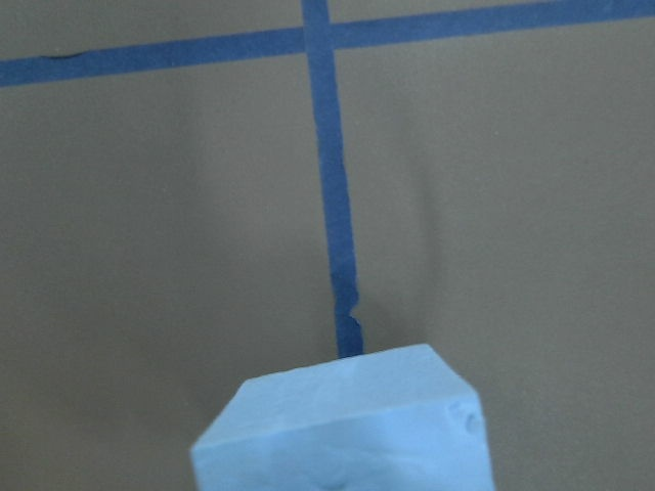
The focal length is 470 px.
farther of the surface at (42,270) and the surface at (439,438): the surface at (42,270)
the surface at (560,395) camera depth: 7 inches
the surface at (160,58) z distance from camera: 7 inches
the surface at (425,206) observed depth: 7 inches
camera-to-surface at (190,70) distance: 7 inches
the surface at (650,20) z-depth: 7 inches
